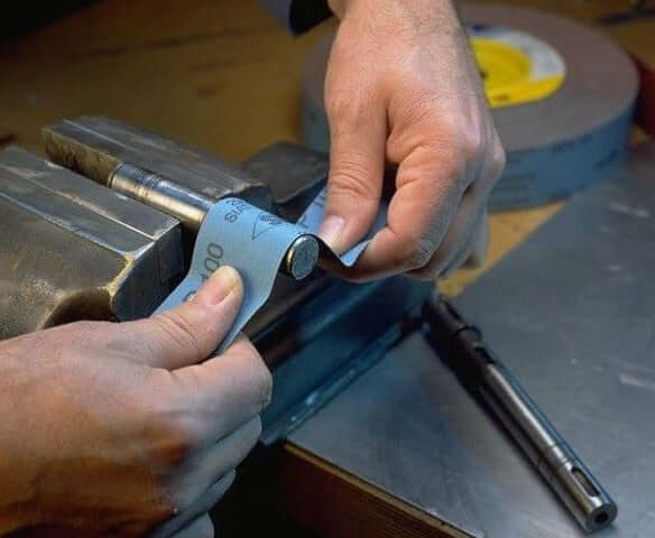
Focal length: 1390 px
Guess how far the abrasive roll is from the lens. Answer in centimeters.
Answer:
95.0 cm.
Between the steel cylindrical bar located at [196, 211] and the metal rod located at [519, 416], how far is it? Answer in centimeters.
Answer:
21.0 cm.
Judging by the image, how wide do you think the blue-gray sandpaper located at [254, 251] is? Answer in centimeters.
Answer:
4.9 cm.
